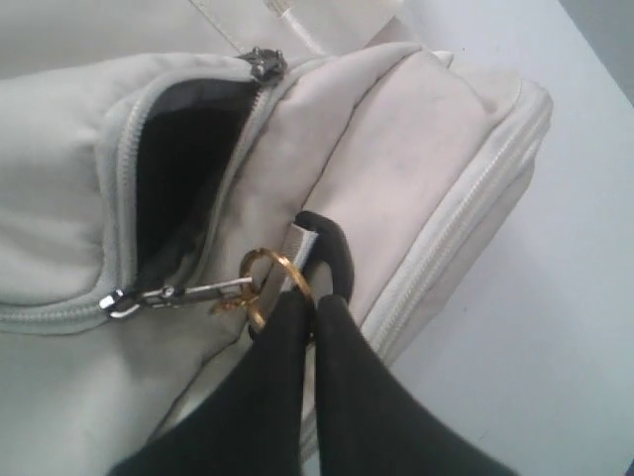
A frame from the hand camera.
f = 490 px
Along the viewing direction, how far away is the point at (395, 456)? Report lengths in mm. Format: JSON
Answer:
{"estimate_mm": 62}
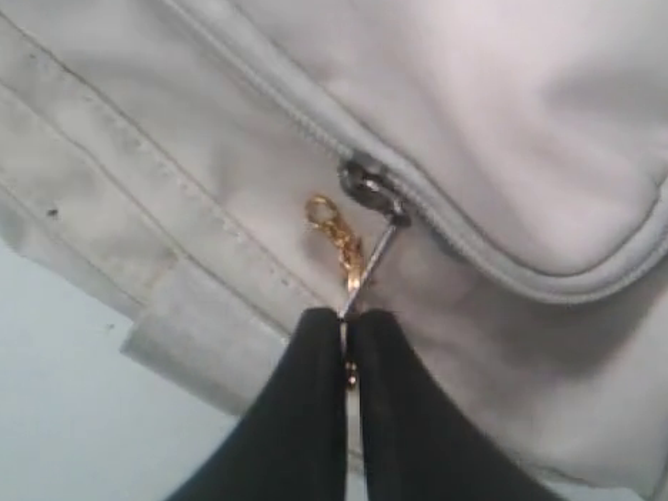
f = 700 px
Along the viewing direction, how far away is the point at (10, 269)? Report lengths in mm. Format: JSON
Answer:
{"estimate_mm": 301}
